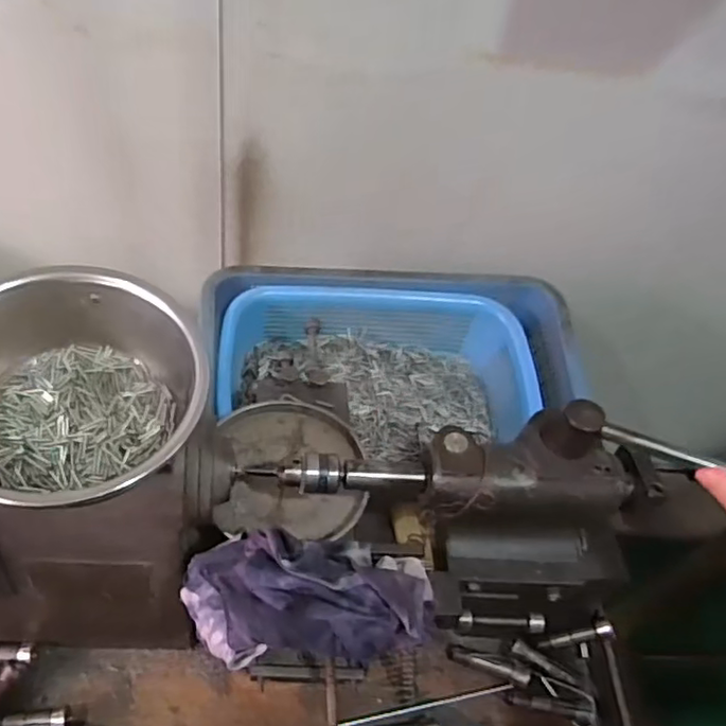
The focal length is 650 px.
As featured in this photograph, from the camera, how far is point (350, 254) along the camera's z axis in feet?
2.838

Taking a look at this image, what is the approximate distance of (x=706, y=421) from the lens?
1.282 metres

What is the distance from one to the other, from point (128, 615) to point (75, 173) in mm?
556

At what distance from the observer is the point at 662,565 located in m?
1.178

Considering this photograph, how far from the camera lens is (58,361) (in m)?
0.456

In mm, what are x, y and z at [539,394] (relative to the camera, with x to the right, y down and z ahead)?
(187, 41, 749)

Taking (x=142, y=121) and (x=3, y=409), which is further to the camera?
(x=142, y=121)

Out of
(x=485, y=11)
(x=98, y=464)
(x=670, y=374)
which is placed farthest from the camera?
(x=670, y=374)

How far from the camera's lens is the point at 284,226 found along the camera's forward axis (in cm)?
85.6

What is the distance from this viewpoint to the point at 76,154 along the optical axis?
2.614 ft

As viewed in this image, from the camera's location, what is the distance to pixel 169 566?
0.485 meters

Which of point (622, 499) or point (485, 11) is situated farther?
point (485, 11)

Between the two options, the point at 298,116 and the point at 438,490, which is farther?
the point at 298,116

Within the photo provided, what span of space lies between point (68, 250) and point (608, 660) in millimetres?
831

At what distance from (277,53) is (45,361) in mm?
429

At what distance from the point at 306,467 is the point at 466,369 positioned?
0.403 meters

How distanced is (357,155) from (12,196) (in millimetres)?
440

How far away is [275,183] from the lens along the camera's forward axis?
0.817m

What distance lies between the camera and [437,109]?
30.11 inches

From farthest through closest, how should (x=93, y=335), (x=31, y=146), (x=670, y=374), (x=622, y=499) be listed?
(x=670, y=374), (x=31, y=146), (x=622, y=499), (x=93, y=335)

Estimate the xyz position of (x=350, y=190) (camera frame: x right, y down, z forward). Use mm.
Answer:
(-22, -195, 820)

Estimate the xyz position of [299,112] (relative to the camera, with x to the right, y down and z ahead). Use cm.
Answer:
(-7.5, -26.2, 76.4)

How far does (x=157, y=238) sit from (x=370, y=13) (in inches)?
14.88
